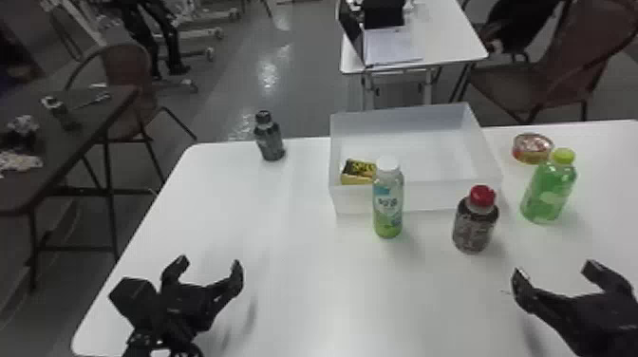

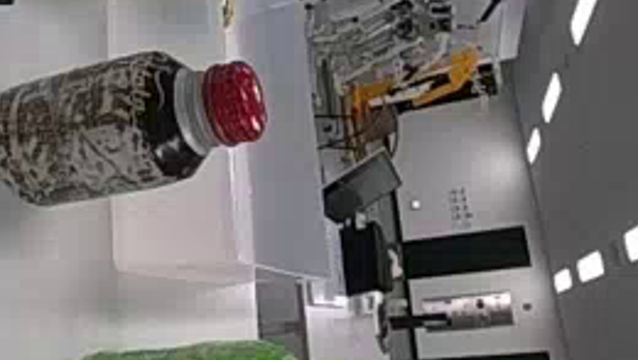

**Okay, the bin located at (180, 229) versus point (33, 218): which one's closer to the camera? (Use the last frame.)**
Point (33, 218).

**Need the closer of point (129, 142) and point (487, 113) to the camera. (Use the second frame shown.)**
Point (129, 142).

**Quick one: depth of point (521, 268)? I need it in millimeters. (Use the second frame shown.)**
7773 mm.

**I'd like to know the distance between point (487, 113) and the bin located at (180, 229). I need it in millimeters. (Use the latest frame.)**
7957 mm.

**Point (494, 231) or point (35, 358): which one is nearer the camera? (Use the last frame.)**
Point (35, 358).

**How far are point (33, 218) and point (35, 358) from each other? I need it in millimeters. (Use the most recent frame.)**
72 mm.

